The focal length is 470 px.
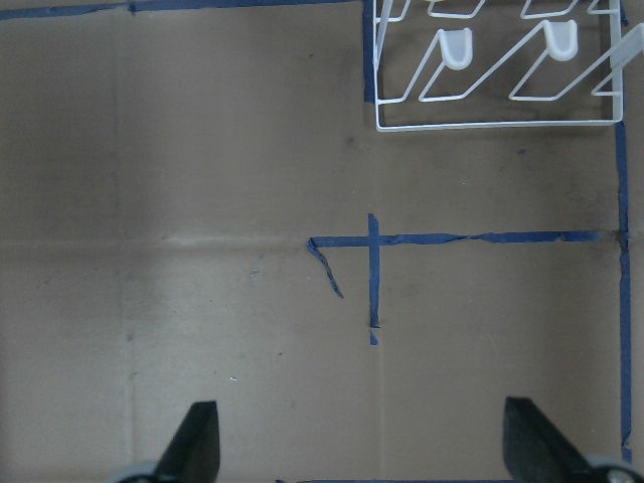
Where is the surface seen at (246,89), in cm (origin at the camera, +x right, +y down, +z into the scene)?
(-7.7, -15.0, 46.0)

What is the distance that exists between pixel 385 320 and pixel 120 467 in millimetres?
305

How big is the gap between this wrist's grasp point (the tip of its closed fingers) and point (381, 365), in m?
0.306

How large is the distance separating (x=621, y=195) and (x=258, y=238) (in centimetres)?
35.1

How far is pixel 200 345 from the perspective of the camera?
0.464 metres

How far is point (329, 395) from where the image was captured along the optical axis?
0.459 m

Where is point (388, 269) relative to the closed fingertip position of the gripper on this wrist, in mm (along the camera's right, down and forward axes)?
(51, -31, 295)

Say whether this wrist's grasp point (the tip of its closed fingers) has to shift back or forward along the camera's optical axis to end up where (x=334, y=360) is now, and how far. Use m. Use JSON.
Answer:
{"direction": "forward", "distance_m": 0.298}

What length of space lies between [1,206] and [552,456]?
1.740 ft

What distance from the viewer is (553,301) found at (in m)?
0.449

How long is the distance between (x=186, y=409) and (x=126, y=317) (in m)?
0.109

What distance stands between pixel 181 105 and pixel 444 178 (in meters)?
0.267

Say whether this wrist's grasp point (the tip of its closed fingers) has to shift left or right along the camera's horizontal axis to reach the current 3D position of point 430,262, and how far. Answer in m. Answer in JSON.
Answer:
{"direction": "right", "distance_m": 0.091}

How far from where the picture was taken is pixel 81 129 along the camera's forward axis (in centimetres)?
46.7

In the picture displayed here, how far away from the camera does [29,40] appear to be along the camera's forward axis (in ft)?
1.536

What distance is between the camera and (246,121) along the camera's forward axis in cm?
46.0

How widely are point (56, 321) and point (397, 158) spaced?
377mm

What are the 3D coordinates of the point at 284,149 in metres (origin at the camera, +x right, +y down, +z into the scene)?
(-0.039, -0.090, 0.458)

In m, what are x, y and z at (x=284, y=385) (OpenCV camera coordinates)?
(-0.039, 0.142, 0.461)

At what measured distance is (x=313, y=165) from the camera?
457 mm

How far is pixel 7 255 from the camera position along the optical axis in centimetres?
47.1

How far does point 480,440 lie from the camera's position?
453mm
